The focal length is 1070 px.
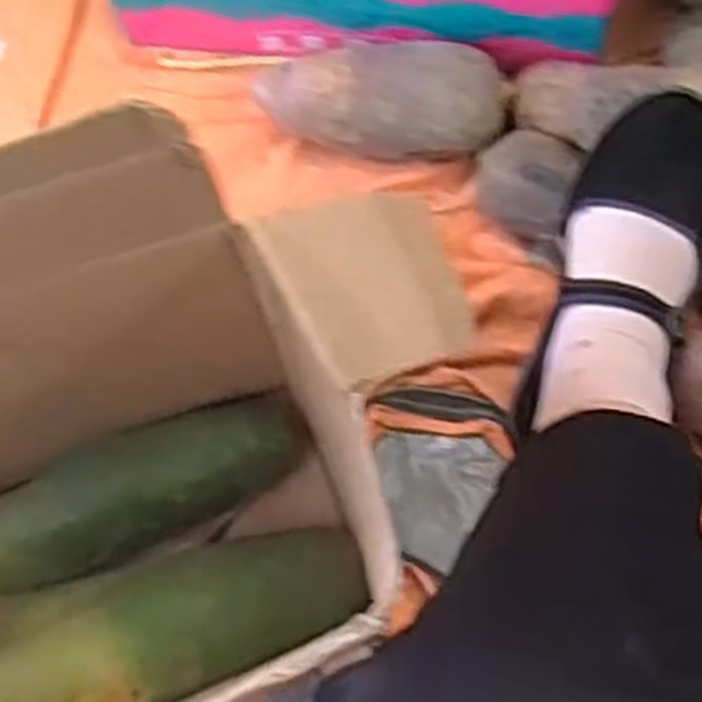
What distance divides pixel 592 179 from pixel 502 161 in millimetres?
78

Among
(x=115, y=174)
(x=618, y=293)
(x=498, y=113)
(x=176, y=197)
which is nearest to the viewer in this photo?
(x=115, y=174)

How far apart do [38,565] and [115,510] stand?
0.050 metres

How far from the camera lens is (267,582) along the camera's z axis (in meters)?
0.506

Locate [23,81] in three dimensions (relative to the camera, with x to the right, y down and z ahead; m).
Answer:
(-0.236, -0.194, 0.768)

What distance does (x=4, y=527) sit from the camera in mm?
541

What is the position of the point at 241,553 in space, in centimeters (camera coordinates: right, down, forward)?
(-5.1, 9.4, 50.6)

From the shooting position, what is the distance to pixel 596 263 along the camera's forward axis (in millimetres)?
622

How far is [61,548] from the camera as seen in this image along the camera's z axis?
54.1 centimetres

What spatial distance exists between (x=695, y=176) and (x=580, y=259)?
0.273 ft

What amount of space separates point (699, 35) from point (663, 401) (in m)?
0.276

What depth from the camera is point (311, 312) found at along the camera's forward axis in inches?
13.03

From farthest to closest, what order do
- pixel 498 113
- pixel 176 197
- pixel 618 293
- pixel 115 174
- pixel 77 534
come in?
pixel 498 113
pixel 618 293
pixel 77 534
pixel 176 197
pixel 115 174

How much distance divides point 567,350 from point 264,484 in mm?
180

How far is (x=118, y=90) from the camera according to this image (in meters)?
0.762

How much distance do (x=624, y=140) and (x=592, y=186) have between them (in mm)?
32

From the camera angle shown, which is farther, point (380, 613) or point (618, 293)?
point (618, 293)

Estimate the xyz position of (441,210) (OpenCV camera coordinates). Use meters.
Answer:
(0.062, -0.097, 0.732)

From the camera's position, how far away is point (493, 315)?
697 millimetres

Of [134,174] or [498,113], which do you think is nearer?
[134,174]

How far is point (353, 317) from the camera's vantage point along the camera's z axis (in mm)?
342

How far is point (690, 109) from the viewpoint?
605mm
